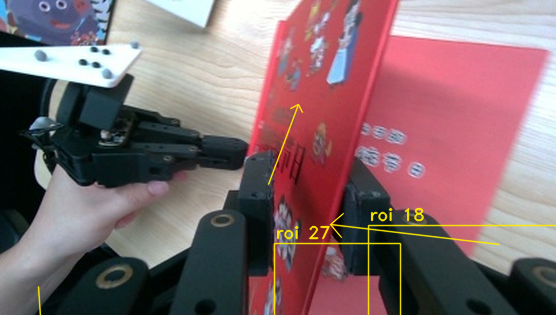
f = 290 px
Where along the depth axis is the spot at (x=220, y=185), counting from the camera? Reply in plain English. Depth: 278 mm.
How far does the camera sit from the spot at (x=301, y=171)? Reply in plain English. Its depth is about 108 mm.
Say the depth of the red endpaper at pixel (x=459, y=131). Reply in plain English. I'd estimate 184 mm.
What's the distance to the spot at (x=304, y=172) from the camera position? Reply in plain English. Estimated at 101 mm.
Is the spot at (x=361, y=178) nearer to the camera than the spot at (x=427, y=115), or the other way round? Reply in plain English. the spot at (x=361, y=178)
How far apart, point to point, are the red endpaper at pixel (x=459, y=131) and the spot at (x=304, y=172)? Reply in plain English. Estimated: 138 mm.
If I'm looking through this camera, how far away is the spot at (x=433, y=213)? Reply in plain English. Roughly 191 mm.
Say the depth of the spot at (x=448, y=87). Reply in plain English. Estimated at 186 mm.
